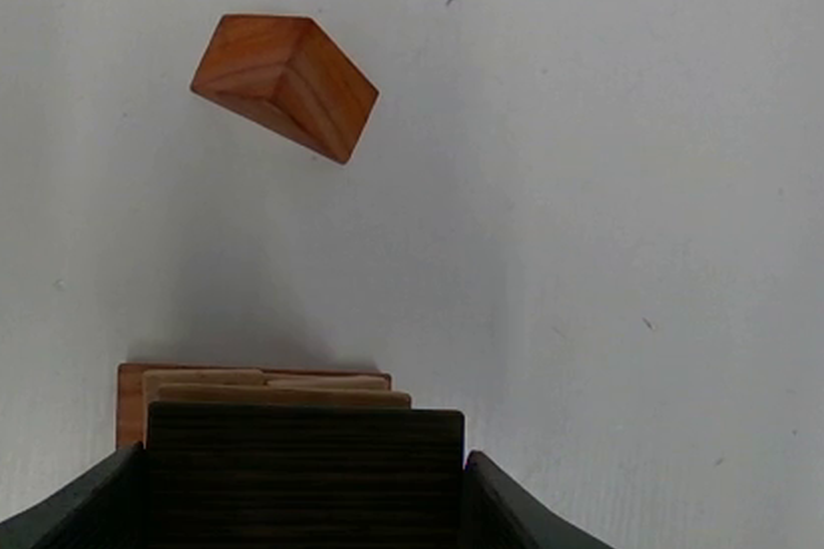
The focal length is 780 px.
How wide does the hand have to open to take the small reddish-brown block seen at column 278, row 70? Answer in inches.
1.4
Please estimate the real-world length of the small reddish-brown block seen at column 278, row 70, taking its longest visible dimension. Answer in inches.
2.3
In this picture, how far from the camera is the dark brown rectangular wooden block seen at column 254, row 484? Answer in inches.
5.6
